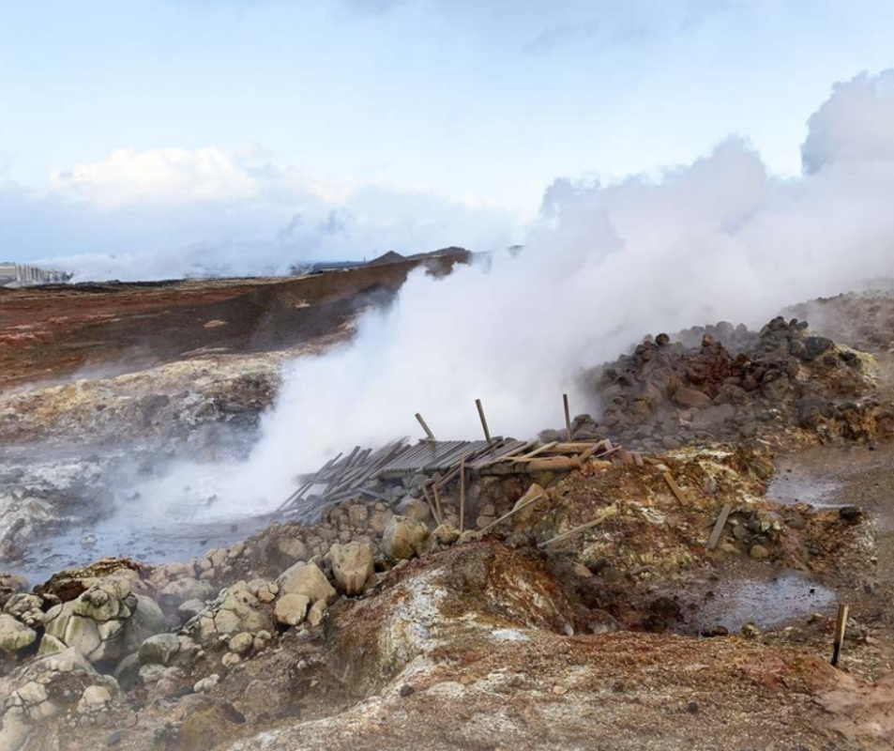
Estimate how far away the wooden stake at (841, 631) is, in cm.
426.2
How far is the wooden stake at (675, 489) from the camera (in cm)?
768.4
